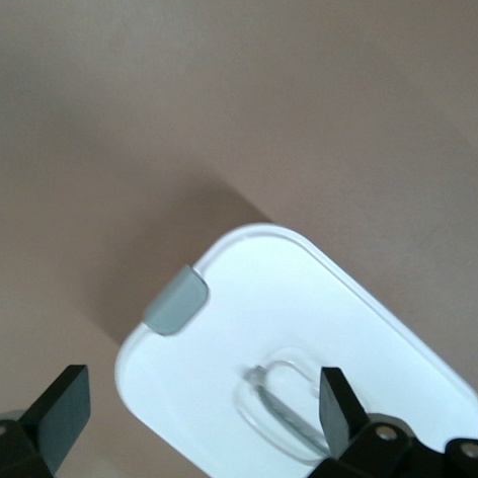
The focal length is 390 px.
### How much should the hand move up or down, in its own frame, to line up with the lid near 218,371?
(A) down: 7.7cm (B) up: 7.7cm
(A) down: 7.7cm

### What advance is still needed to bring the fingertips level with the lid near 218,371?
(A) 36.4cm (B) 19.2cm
(B) 19.2cm

